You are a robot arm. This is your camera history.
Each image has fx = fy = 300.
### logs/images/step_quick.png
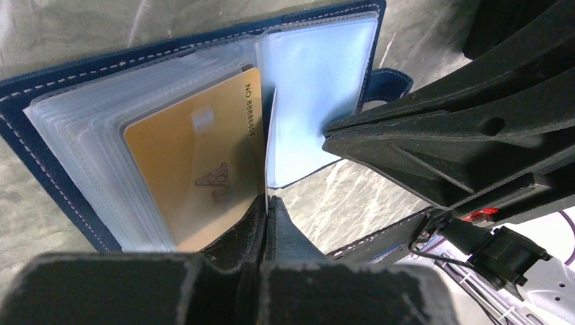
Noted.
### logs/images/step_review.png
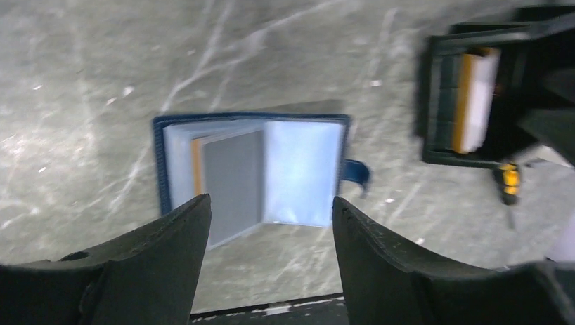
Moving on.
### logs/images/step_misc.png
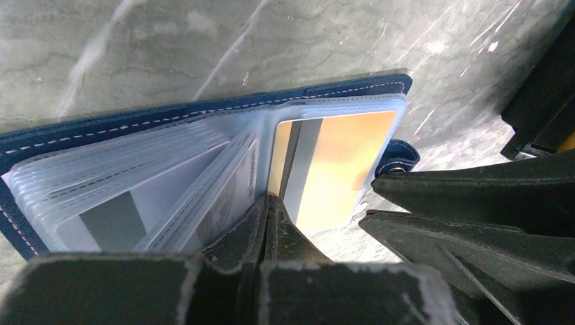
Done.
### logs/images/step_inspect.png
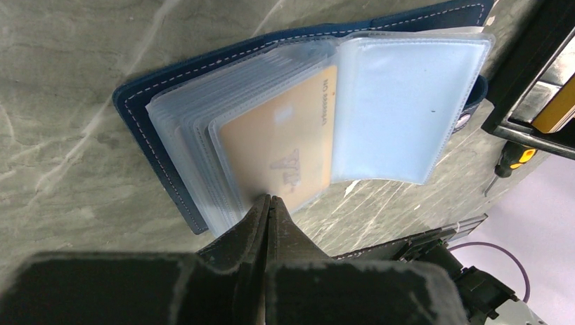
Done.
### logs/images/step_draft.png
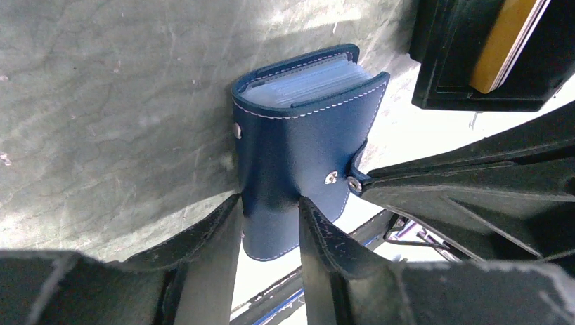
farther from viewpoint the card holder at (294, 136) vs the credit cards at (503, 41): The credit cards
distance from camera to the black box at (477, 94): 6.7 inches
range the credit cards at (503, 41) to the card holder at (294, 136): 4.5 inches
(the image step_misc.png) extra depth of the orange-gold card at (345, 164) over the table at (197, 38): 2.5 inches
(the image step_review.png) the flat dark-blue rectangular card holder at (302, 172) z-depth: 10.1 inches
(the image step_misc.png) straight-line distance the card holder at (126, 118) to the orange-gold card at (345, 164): 3.8 inches
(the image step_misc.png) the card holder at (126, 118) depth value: 3.5 inches
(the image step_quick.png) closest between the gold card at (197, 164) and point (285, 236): Point (285, 236)
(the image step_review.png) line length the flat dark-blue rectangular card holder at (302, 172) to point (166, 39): 5.5 inches
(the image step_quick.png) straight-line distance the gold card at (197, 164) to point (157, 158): 0.6 inches
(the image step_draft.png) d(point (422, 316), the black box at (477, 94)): 7.0 inches
